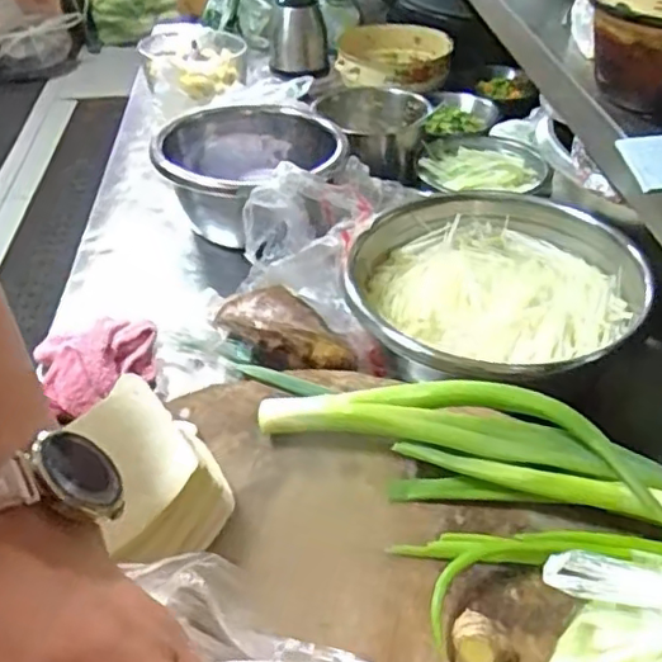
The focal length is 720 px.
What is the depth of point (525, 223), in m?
0.621
